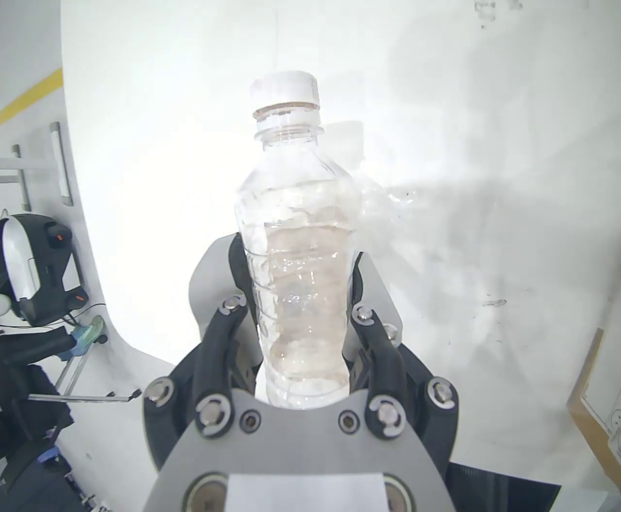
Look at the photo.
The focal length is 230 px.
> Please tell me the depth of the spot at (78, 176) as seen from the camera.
The range from the camera to the spot at (78, 176) is 26.7 cm.
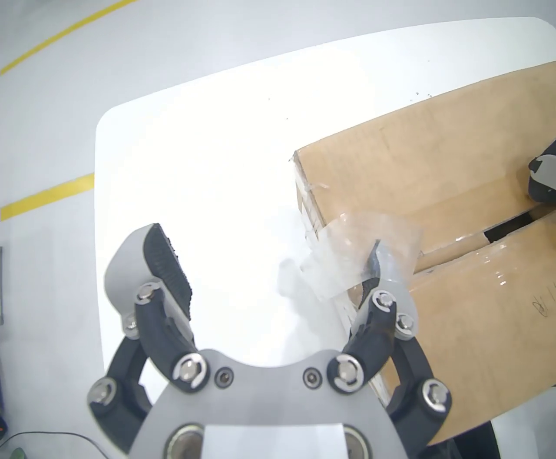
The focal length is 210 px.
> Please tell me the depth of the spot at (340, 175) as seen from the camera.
The range from the camera to the spot at (340, 175) is 16.8 cm.
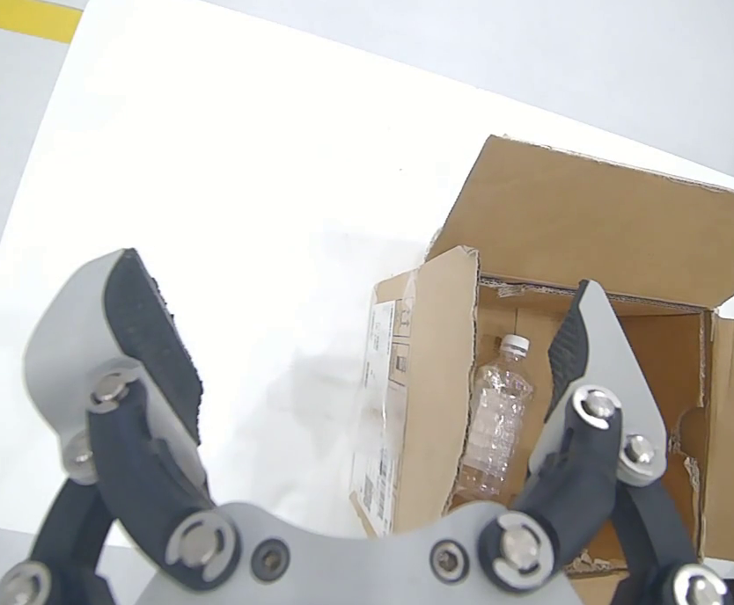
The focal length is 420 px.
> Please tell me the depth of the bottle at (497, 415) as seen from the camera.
The range from the camera to the bottle at (497, 415) is 43.1 cm.
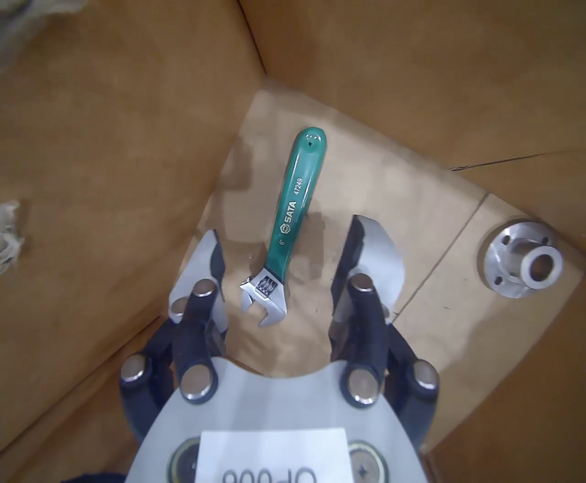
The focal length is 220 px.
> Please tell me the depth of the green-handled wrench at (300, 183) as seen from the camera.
The range from the camera to the green-handled wrench at (300, 183) is 15.0 cm.
